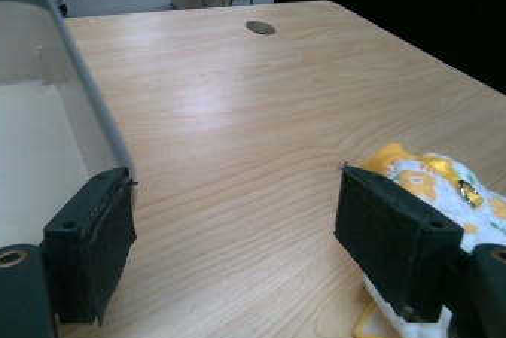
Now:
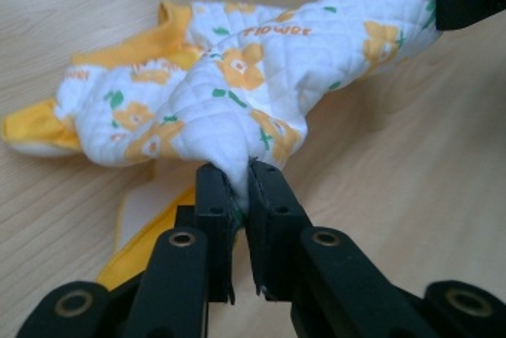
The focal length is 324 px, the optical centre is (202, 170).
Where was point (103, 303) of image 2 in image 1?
on the gripper
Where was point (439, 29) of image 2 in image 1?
moved
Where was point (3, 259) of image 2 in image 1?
[186, 227]
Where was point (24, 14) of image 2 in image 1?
[204, 71]
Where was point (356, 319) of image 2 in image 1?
on the gripper
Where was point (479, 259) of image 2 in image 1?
out of view
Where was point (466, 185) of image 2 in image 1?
out of view
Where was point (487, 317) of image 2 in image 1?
on the gripper
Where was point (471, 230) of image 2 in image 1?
out of view
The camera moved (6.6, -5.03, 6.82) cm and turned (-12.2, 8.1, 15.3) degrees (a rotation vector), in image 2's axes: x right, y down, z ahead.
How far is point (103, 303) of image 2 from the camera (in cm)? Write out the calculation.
In image 1: it moves with the camera, so can't triangulate
Depth by eye ≈ 5.9 cm
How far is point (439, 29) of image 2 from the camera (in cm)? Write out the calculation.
In image 1: it moved, so can't triangulate
Depth by eye ≈ 17.3 cm
